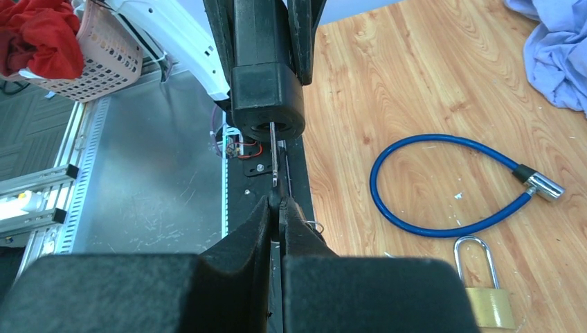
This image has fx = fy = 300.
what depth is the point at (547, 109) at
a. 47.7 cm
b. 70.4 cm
a.
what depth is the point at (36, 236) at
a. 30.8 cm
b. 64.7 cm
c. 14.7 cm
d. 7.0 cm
b.
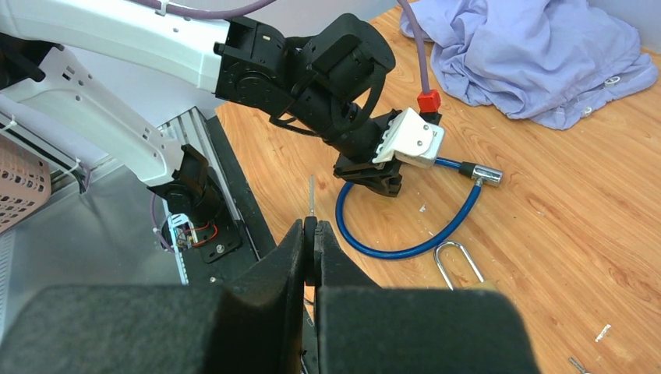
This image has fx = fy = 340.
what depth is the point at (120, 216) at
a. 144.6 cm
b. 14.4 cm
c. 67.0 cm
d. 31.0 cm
c.
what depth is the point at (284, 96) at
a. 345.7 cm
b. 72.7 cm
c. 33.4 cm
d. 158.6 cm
c.
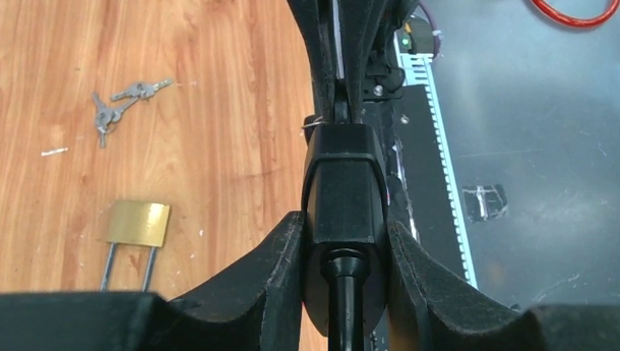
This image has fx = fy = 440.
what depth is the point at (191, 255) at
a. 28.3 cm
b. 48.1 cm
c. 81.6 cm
b.
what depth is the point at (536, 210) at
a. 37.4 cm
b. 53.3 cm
b.
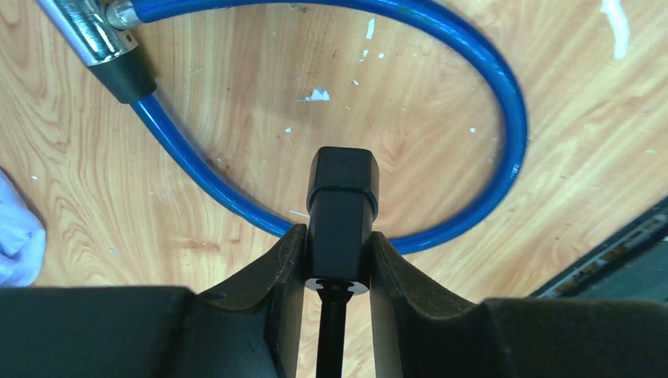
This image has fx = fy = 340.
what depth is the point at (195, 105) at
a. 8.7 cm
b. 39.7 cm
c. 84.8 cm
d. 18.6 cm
d.
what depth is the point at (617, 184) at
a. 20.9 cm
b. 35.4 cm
a.
